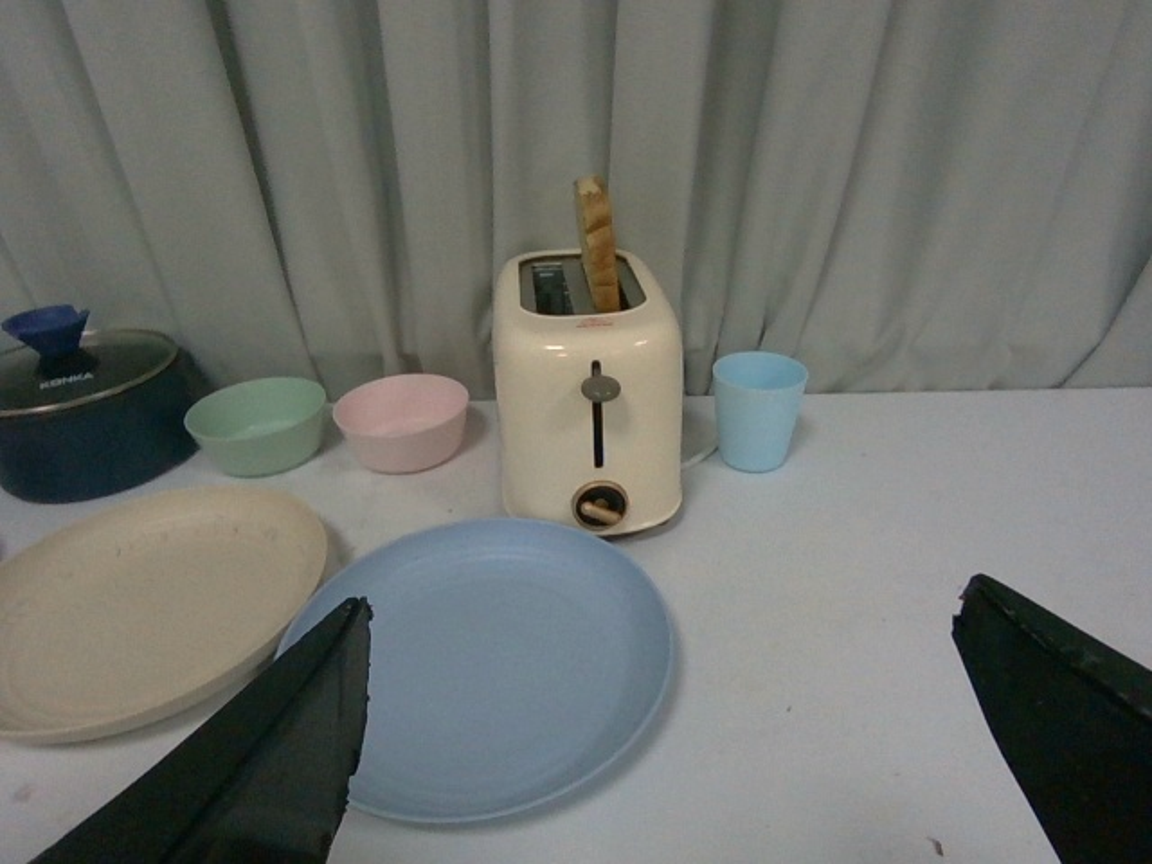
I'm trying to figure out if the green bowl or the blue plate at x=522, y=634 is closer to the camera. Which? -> the blue plate
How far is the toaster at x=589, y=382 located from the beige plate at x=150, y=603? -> 0.329 m
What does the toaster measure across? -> 0.126 m
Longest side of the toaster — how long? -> 0.187 m
